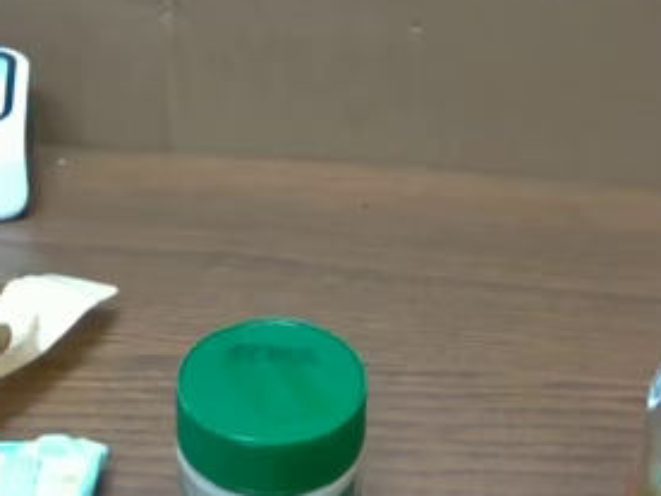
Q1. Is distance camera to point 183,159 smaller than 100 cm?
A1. yes

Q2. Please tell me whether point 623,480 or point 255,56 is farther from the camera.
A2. point 255,56

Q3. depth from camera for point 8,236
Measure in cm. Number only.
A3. 50.7

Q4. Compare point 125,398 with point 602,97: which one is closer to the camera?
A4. point 125,398

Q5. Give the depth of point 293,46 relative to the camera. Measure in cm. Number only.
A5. 58.8

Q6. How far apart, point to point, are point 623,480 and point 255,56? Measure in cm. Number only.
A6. 39.6

